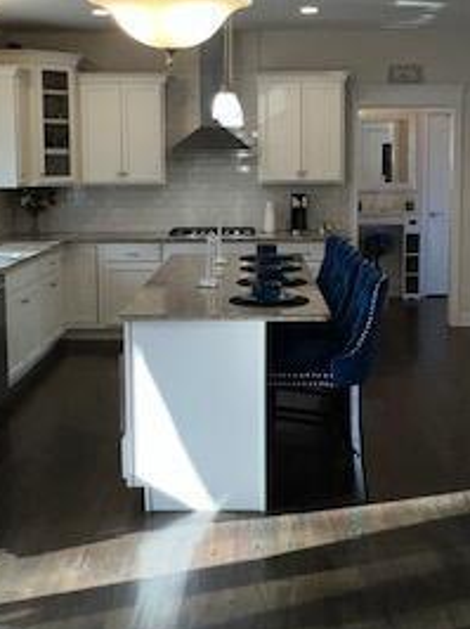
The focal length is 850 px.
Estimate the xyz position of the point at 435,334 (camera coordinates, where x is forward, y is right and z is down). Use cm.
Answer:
(740, 175, 16)

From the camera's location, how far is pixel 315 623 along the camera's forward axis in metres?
2.93

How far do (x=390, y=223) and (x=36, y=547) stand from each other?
20.5 feet

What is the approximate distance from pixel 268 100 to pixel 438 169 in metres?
2.62

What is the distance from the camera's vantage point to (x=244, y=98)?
747 cm

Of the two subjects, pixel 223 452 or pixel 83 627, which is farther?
pixel 223 452

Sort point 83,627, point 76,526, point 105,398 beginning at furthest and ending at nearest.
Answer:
point 105,398 > point 76,526 > point 83,627

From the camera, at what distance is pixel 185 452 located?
151 inches

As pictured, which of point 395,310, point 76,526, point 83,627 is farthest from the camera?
point 395,310

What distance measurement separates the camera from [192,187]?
761 cm

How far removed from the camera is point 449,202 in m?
8.33

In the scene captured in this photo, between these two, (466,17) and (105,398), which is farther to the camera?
(466,17)

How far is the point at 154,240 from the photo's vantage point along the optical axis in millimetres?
7081

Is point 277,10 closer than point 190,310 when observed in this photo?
No

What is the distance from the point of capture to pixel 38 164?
6927 millimetres

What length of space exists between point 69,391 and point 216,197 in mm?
2550

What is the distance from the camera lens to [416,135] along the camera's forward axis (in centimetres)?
893

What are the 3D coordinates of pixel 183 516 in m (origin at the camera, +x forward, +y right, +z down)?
(3.81, -0.23, 0.87)

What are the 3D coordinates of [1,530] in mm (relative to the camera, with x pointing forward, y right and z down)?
(3686, -985, 900)

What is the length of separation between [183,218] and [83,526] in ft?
14.1

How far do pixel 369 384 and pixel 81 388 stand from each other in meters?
1.97

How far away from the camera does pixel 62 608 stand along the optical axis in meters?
3.03
